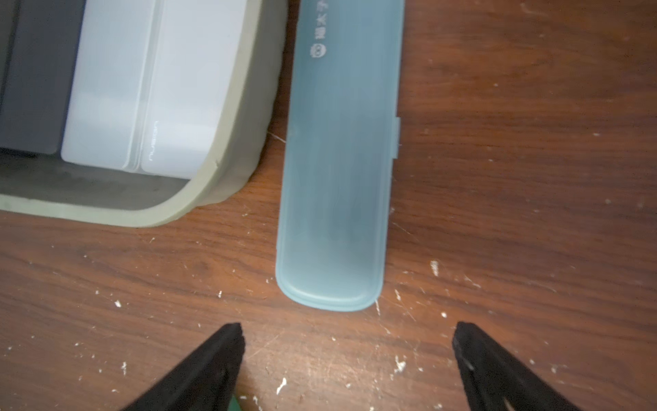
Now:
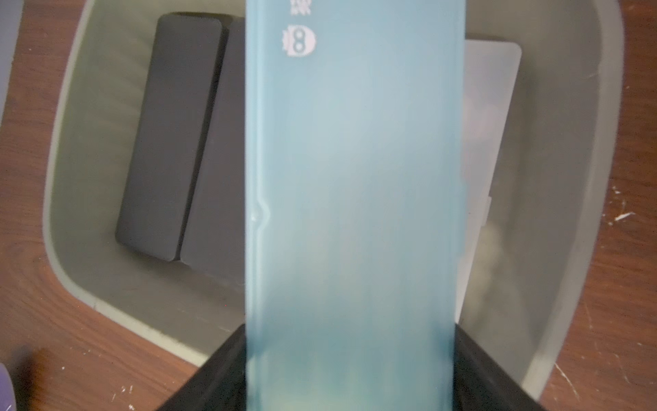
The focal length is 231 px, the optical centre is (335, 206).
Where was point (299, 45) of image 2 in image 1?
moved
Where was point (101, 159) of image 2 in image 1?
out of view
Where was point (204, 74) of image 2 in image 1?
out of view
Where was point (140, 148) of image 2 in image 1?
out of view
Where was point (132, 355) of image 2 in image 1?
out of view
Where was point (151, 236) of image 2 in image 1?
out of view
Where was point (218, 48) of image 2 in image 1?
out of view
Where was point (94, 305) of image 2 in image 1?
out of view
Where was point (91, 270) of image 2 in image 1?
out of view
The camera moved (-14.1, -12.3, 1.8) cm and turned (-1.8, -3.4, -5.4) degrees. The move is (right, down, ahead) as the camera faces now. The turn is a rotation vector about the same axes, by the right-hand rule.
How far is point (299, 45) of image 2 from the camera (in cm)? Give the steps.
Match in image 1: it moved, so can't triangulate
Depth ≈ 7.9 cm
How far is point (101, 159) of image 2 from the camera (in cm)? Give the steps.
Match in image 1: out of view, so can't triangulate
Depth ≈ 21.0 cm
